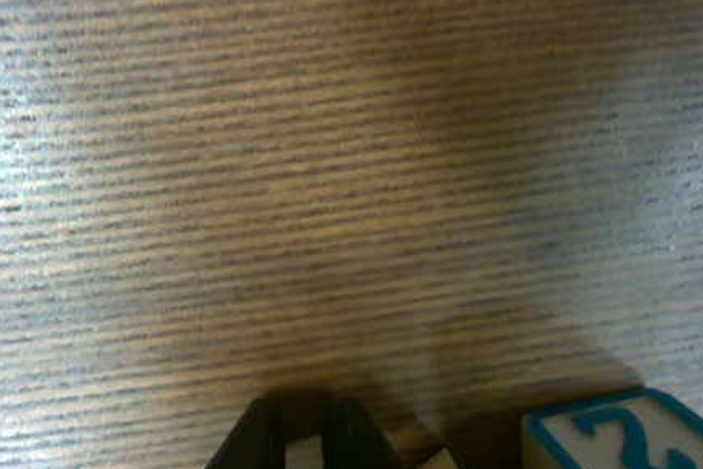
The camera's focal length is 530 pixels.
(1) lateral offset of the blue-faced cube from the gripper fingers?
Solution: The side-to-side move that centers the gripper on the blue-faced cube is 2.1 inches to the right.
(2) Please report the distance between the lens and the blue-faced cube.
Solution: From the lens, the blue-faced cube is about 3.5 inches away.
